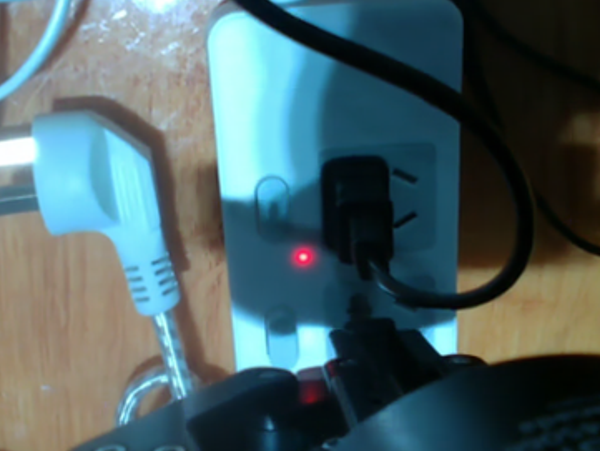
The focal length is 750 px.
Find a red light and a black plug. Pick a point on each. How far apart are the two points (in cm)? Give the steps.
Red light: pixel (301, 255), depth: about 22.3 cm
Black plug: pixel (358, 205), depth: about 20.5 cm
Offset across the image: about 2.1 cm
Depth offset = 22.3 - 20.5 = 1.8 cm
Straight-line distance = sqrt(offset across the image^2 + depth offset^2) = sqrt(2.1^2 + 1.8^2) = 2.8 cm
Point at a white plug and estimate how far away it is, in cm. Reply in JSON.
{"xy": [92, 193], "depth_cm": 21.3}
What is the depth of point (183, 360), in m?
0.244
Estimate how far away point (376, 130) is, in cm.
21.1
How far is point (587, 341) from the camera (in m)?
0.271
